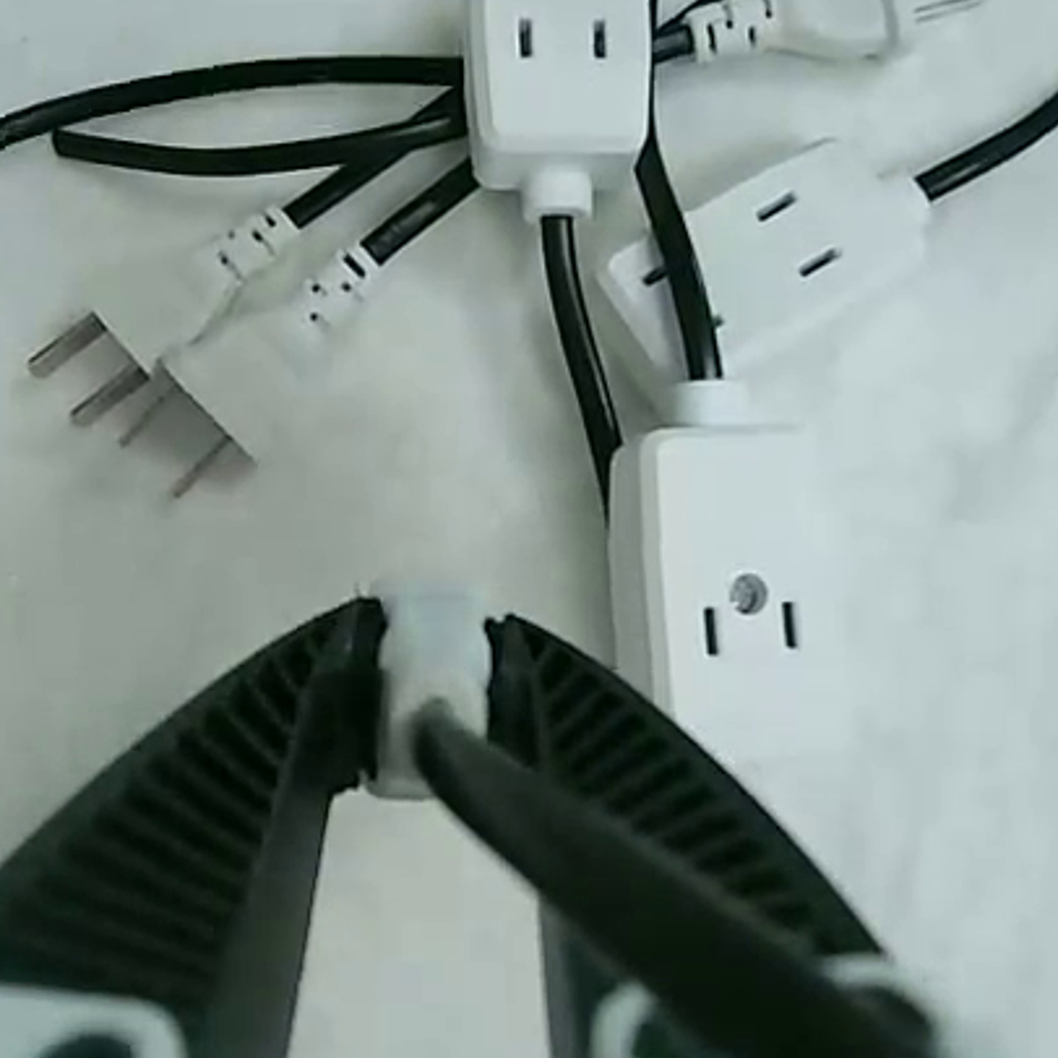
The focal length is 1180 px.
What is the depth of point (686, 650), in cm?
17.2
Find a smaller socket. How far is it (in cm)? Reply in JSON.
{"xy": [780, 243], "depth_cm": 19.5}
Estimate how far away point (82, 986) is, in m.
0.080
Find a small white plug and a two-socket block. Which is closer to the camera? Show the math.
Small white plug: pixel (420, 652), depth: about 12.3 cm
Two-socket block: pixel (558, 11), depth: about 19.5 cm
Depths: 12.3 < 19.5
Closer to the camera: small white plug
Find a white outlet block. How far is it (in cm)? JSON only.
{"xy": [725, 569], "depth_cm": 17.4}
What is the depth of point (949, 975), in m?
0.180
